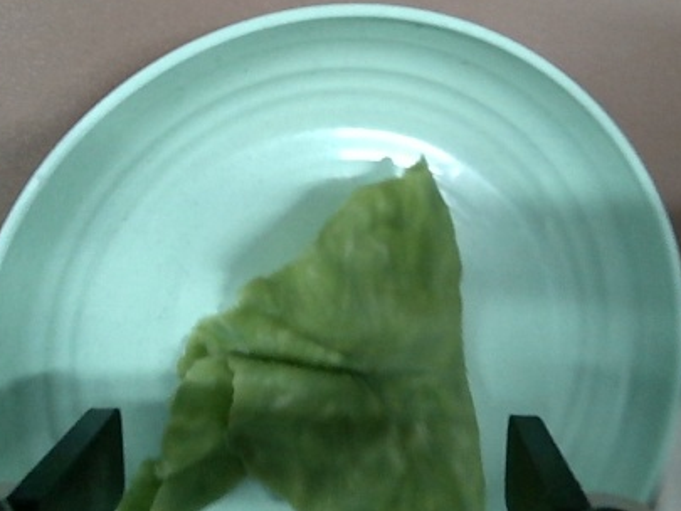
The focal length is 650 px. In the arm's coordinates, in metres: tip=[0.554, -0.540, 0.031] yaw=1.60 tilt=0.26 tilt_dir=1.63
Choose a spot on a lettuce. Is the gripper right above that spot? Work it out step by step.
Lettuce: at (337, 362)
Going straight down, the gripper lands at: (307, 426)
Offset right in the picture ≈ 0.008 m
Offset up in the picture ≈ 0.017 m
Picture right, in the arm's axes = (cos(yaw), sin(yaw)) = (cos(1.60), sin(1.60)) = (-0.029, 1.000)
Picture up, in the arm's axes = (-sin(yaw), cos(yaw)) = (-1.000, -0.029)
Move = offset right × picture right + offset up × picture up = 0.008 × (-0.029, 1.000) + 0.017 × (-1.000, -0.029) = (-0.017, 0.008) m
Target = tip + move = (0.554, -0.540) + (-0.017, 0.008) = (0.537, -0.532) m
Distance to move = √((-0.017)² + 0.008²) = 0.019 m
Lined up (within 0.02 m)? 0.019 < 0.02, so yes
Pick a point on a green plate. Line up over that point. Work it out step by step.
Green plate: at (118, 226)
Going straight down, the gripper lands at: (307, 426)
Offset right in the picture ≈ -0.047 m
Offset up in the picture ≈ 0.054 m
Picture right, in the arm's axes = (cos(yaw), sin(yaw)) = (cos(1.60), sin(1.60)) = (-0.029, 1.000)
Picture up, in the arm's axes = (-sin(yaw), cos(yaw)) = (-1.000, -0.029)
Move = offset right × picture right + offset up × picture up = -0.047 × (-0.029, 1.000) + 0.054 × (-1.000, -0.029) = (-0.053, -0.049) m
Target = tip + move = (0.554, -0.540) + (-0.053, -0.049) = (0.501, -0.589) m
Distance to move = √((-0.053)² + (-0.049)²) = 0.072 m
Already lined up (within 0.02 m)? 0.072 ≥ 0.02, so no
